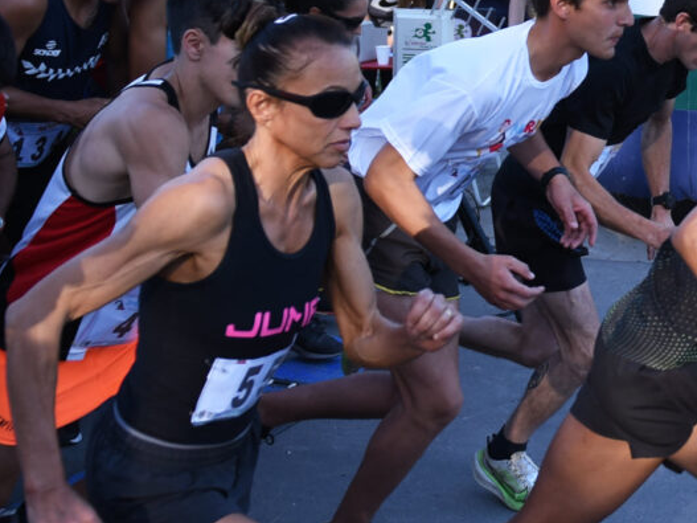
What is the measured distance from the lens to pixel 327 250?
3130 mm

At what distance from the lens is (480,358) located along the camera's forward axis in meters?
6.54

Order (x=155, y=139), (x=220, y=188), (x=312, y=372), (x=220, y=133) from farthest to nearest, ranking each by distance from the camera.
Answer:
(x=312, y=372) → (x=220, y=133) → (x=155, y=139) → (x=220, y=188)

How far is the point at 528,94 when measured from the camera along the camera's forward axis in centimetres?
448

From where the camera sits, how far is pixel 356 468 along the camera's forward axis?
5.33 metres

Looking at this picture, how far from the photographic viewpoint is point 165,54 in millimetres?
5341

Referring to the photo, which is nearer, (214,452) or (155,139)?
(214,452)

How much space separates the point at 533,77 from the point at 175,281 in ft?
6.11

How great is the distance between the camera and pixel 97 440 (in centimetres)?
312

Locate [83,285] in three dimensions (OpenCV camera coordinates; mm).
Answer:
(-485, 43, 2820)

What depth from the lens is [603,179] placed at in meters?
8.61

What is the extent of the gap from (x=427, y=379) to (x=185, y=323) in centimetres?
155

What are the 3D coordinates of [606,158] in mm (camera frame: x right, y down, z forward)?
(1338, -535, 7788)

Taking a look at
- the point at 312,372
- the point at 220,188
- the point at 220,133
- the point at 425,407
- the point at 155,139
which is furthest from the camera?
the point at 312,372

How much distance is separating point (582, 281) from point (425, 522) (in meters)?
0.93

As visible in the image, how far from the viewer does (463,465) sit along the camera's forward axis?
5329 mm

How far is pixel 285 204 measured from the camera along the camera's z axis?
3018 mm

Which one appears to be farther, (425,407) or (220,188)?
(425,407)

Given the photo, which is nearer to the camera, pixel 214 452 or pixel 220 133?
pixel 214 452

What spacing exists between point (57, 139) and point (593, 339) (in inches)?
78.5

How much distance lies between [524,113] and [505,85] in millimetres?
162

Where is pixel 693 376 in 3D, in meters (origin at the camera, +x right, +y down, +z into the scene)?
(0.75, 0.25, 3.27)

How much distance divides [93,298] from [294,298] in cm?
40
